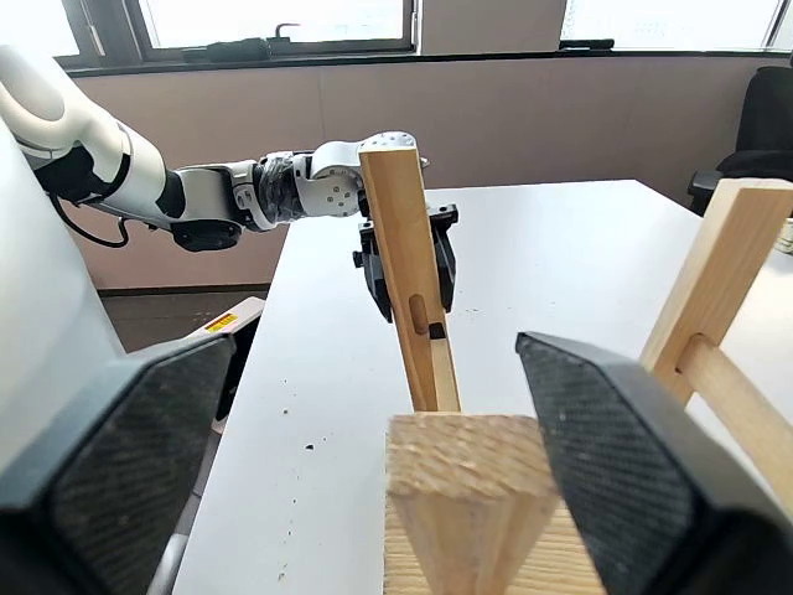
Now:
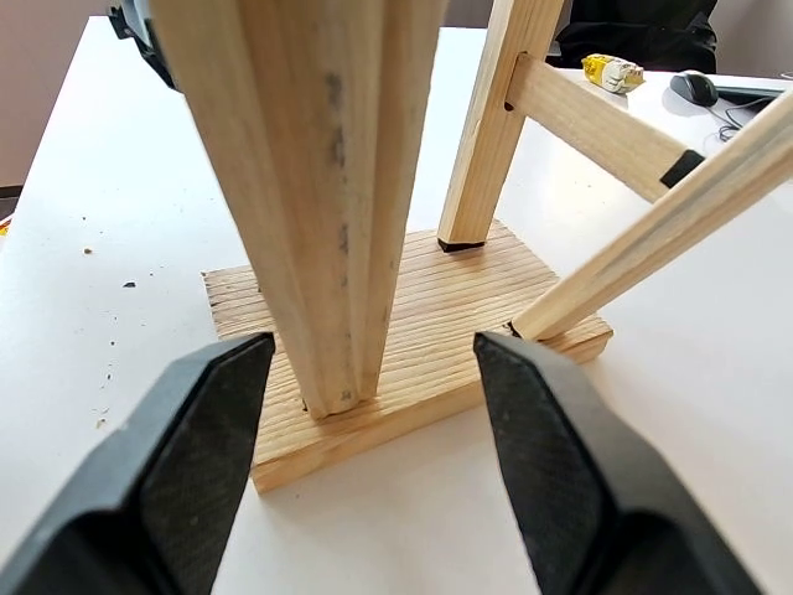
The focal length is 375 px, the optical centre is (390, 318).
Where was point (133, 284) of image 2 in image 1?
[311, 447]
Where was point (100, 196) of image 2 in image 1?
[298, 361]
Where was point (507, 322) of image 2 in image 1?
hidden
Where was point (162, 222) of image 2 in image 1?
[336, 389]
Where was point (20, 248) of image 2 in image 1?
[244, 403]
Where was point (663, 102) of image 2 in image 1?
out of view
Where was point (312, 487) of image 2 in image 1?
out of view
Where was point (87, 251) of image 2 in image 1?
[285, 411]
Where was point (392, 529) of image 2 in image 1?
out of view
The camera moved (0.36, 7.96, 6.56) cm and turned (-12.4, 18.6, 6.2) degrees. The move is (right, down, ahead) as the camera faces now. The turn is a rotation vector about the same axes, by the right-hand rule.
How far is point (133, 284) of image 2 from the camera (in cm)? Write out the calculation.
Same point in image 1: (311, 447)
Lens distortion: small
Without the rotation = (311, 447) rotated by (12.4, -18.6, -6.2) degrees = (190, 386)
Disparity in y = 386 - 284 = 102 px
Pixels from centre = 386 - 318 = 68 px
Depth = (focal length · move down - pixels from centre · move ahead) / disparity = (375 · 7.96 - 68 · 6.56) / 102 = (2985 - 446.08) / 102 = 2538.92 / 102 = 24.9 cm
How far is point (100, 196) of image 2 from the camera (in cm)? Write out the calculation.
Same point in image 1: (298, 361)
Lens distortion: small
Without the rotation = (298, 361) rotated by (12.4, -18.6, -6.2) degrees = (154, 298)
Disparity in y = 298 - 196 = 102 px
Pixels from centre = 298 - 318 = -20 px
Depth = (focal length · move down - pixels from centre · move ahead) / disparity = (375 · 7.96 - (-20) · 6.56) / 102 = (2985 - (-131.2)) / 102 = 3116.2 / 102 = 30.6 cm
